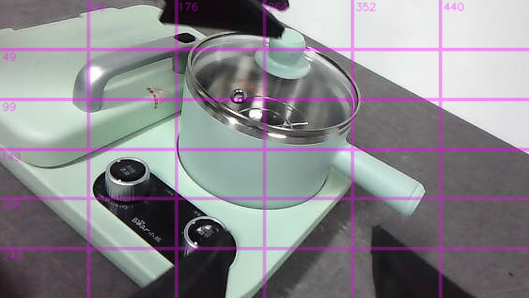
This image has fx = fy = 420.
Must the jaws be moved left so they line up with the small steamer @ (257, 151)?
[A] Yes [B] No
A
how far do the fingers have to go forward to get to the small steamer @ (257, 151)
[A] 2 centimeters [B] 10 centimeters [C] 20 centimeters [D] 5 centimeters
C
